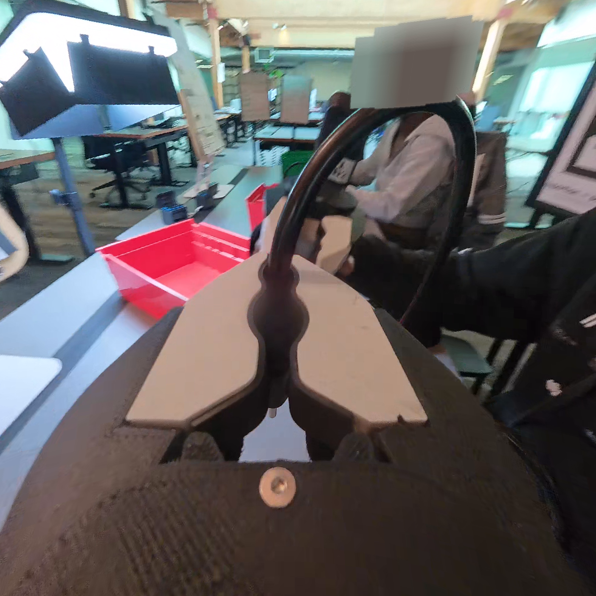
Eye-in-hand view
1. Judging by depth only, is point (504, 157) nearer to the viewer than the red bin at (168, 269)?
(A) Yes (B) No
(B) No
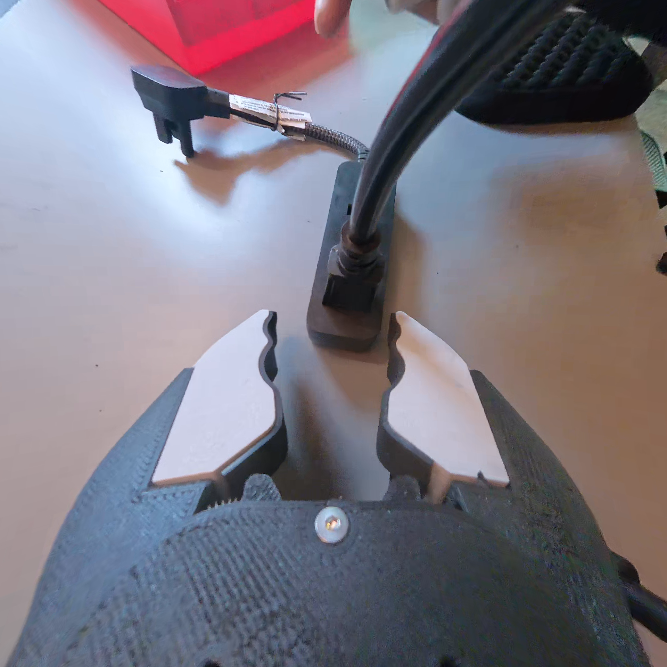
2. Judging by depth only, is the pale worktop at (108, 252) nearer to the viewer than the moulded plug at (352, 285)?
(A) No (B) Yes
(A) No
